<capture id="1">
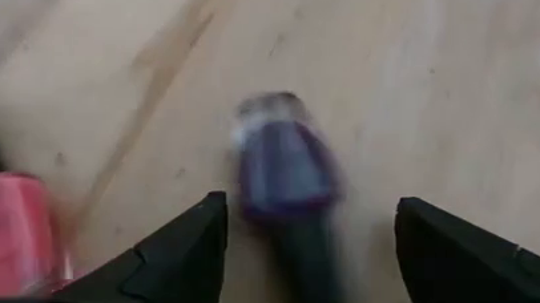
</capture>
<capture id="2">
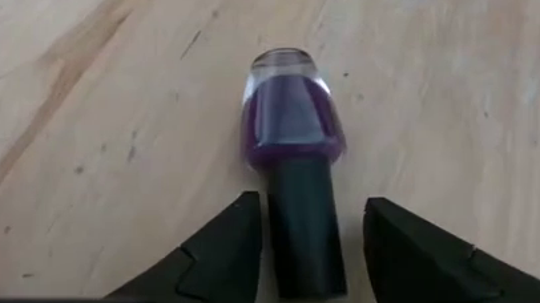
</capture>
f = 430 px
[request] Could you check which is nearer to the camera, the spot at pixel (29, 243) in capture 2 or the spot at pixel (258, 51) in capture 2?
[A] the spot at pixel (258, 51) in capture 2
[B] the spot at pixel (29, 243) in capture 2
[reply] [B] the spot at pixel (29, 243) in capture 2
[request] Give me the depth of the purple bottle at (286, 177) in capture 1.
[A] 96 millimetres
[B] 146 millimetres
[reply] [A] 96 millimetres
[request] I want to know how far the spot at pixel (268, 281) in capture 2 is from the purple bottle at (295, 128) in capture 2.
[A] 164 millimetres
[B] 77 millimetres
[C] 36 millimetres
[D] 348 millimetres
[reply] [C] 36 millimetres
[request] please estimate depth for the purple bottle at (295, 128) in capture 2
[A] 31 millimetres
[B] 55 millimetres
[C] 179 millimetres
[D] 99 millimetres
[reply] [D] 99 millimetres
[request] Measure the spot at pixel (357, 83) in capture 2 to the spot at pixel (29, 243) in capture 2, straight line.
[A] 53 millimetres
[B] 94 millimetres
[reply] [B] 94 millimetres
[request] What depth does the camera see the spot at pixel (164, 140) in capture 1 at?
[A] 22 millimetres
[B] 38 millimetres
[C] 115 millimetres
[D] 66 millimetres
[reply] [C] 115 millimetres
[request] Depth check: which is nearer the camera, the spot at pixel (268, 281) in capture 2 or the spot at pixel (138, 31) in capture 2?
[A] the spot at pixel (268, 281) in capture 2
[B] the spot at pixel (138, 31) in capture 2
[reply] [A] the spot at pixel (268, 281) in capture 2
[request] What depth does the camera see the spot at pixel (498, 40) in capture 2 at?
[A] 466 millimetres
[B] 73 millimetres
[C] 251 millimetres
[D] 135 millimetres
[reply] [D] 135 millimetres
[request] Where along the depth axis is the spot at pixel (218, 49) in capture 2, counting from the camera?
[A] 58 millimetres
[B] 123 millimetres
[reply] [B] 123 millimetres
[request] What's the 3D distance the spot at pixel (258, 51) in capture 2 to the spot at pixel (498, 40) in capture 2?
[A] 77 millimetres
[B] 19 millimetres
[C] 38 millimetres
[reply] [A] 77 millimetres
